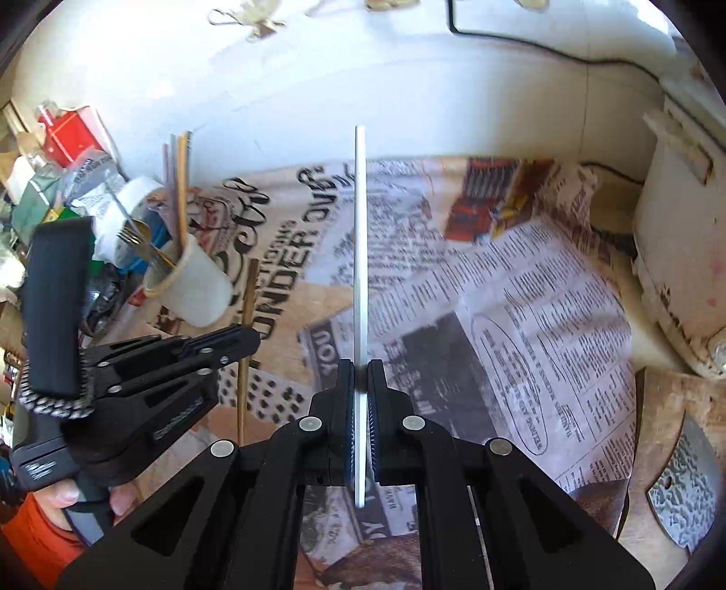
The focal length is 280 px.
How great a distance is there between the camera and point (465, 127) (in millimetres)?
257

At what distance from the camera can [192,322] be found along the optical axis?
31.8 centimetres

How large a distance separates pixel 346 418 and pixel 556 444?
18.6cm

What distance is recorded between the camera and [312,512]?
180 millimetres

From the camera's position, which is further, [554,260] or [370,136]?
[370,136]

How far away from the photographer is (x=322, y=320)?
278 millimetres

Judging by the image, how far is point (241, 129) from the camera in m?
0.330

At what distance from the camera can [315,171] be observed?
0.338 meters

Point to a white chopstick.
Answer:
(360,254)

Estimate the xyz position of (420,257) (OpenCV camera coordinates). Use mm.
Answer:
(68, -44, 285)

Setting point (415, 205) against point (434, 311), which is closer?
point (434, 311)

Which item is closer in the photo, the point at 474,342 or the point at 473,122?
the point at 474,342

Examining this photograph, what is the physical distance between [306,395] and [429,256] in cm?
18.3

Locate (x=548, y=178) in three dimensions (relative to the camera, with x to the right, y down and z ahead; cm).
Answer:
(22.8, -14.3, 24.9)

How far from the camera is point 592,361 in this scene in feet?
0.559

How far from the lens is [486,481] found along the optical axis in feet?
0.195

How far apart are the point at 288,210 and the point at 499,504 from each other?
1.380 feet

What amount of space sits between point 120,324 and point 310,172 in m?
0.453
